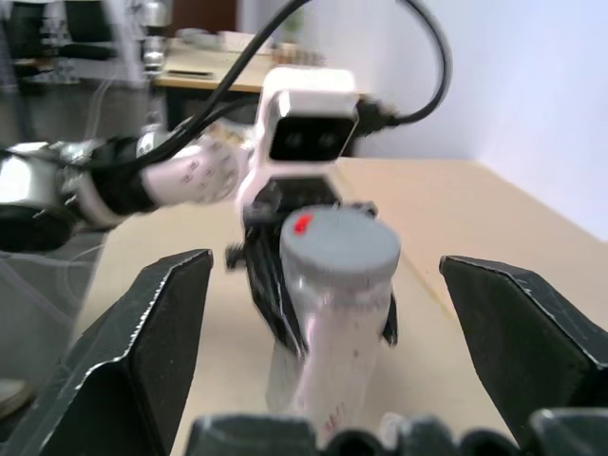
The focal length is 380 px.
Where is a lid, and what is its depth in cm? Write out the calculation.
Pixel: (340, 247)
Edges: (281, 240), (399, 253)
Size in pixels = sqrt((399 - 281)^2 + (253 - 240)^2) = 119 px
Actual size: about 4.9 cm
Distance = focal length * actual size / size in pixels = 380 * 4.9 / 119 = 15.6 cm
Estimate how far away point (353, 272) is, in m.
0.145
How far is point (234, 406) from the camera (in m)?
0.296
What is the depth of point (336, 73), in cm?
19.5
